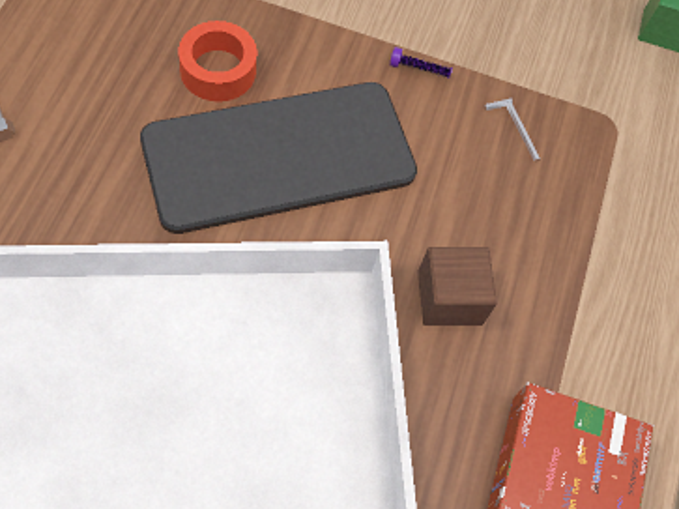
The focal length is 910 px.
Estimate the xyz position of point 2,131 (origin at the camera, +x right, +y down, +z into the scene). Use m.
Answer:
(-0.197, -0.071, 0.526)

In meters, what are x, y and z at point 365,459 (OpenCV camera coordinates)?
(0.013, 0.106, 0.472)

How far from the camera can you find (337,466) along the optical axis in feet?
1.537

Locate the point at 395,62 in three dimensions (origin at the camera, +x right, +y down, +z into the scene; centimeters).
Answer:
(3.5, -12.2, 58.3)

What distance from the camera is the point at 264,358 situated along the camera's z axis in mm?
490

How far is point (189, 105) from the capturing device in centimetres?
56.1

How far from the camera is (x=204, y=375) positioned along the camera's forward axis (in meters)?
0.482

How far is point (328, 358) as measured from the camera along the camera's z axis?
49.4cm

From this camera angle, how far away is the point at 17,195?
20.46 inches

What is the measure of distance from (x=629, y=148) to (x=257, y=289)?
25.6 centimetres

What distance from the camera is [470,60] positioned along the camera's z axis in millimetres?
601

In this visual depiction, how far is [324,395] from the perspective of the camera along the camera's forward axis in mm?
485

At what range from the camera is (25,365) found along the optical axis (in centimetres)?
47.3
